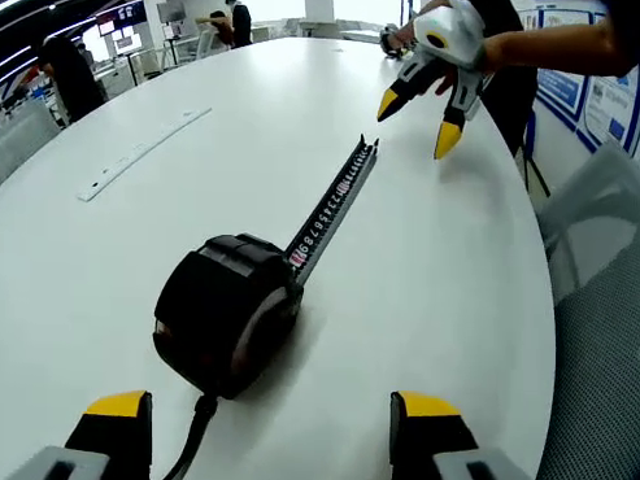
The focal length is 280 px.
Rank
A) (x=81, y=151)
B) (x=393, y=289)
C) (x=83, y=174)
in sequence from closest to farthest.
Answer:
(x=393, y=289) → (x=83, y=174) → (x=81, y=151)

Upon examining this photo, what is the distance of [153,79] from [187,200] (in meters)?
0.911

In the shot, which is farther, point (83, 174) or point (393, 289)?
point (83, 174)

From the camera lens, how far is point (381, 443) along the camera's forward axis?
13.0 cm

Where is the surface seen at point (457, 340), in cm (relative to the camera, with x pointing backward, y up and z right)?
(-17.9, -7.2, 10.6)

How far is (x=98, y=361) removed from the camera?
0.463 ft

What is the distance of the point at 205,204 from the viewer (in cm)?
26.1

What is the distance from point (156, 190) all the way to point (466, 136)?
0.515 meters

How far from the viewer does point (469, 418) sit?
0.454ft

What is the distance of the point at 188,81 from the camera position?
66.8 centimetres

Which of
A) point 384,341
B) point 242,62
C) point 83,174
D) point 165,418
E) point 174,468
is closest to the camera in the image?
point 174,468

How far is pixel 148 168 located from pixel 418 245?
0.346 metres

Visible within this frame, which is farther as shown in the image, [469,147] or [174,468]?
[469,147]

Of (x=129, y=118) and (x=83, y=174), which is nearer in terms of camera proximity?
(x=83, y=174)

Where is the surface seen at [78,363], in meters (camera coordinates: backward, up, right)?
(-0.135, -0.092, -0.188)

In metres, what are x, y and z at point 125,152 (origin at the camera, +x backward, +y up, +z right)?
(-0.355, 0.158, -0.314)

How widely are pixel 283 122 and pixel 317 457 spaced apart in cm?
42.1

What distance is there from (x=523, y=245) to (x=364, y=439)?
27.1cm

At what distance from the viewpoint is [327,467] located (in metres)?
0.118

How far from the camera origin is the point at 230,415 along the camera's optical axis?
13.5 centimetres

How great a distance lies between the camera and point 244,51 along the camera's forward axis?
41.31 inches

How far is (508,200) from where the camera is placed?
1.024 ft

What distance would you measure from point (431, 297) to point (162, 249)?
9.24 inches
